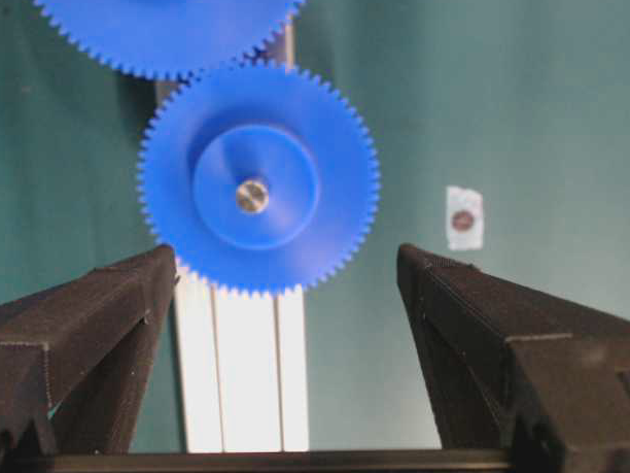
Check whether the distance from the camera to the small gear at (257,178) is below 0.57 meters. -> Yes.
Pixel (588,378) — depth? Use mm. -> ~89 millimeters.
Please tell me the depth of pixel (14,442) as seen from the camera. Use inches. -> ~3.6 inches.
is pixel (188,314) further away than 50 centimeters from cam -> No.
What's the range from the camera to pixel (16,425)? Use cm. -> ~9.1 centimeters.
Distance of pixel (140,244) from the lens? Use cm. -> ~33.7 centimeters.
